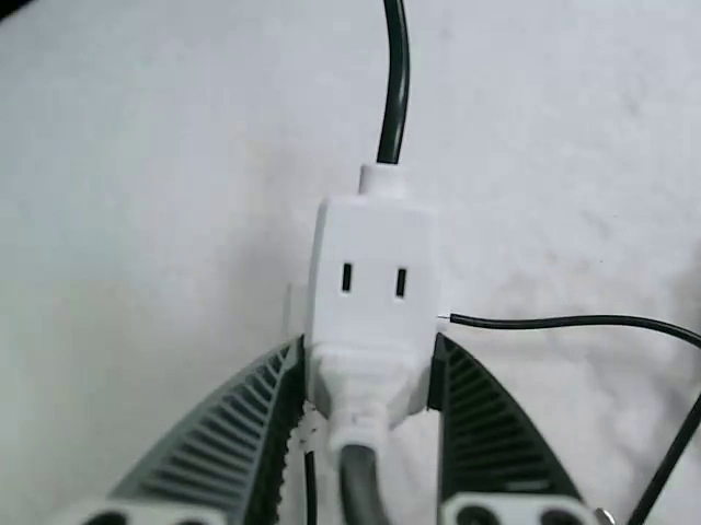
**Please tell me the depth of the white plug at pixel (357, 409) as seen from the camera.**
92 millimeters

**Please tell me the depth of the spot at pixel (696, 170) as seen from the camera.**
152 millimeters

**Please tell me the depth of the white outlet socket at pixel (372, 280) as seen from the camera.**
107 millimeters

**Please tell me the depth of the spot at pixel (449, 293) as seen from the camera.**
164 millimeters

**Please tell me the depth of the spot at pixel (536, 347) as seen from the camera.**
160 millimeters

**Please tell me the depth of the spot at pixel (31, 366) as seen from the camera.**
187 millimeters

